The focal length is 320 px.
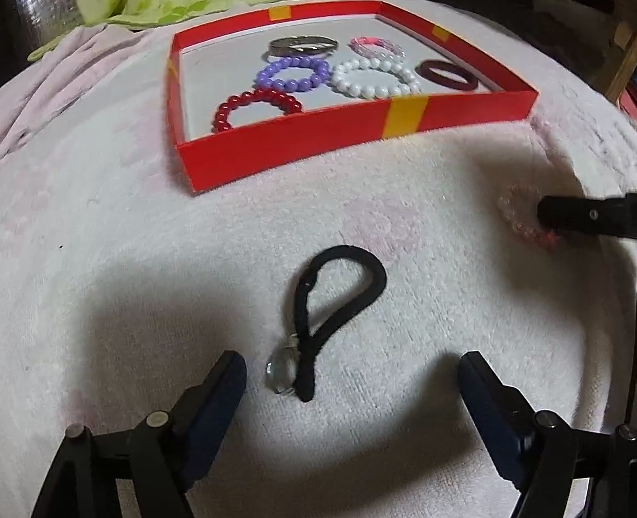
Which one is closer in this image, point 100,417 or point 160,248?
point 100,417

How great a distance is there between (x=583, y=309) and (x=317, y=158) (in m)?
0.17

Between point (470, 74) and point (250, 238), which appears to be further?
point (470, 74)

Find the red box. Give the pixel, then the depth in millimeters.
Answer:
[350, 139], 169 millimeters

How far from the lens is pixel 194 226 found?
0.15 metres

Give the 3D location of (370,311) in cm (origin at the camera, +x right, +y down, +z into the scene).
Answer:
(2.1, 2.1, 12.5)

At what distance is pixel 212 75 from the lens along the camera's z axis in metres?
0.23

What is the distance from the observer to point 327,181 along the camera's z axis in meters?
0.16

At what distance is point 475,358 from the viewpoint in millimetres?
98

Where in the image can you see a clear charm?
(282, 373)

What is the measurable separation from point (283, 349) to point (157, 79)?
0.31 metres

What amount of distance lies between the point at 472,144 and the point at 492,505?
0.20 metres

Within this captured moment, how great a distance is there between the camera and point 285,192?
158 mm

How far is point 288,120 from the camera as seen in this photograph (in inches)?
5.61

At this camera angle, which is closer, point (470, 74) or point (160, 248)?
point (160, 248)

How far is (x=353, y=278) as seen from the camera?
0.13 m

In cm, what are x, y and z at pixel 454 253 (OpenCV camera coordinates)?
(6.3, -0.3, 13.7)

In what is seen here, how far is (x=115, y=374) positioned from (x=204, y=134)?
0.483 ft

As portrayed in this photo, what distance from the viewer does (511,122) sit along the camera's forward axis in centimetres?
20.0
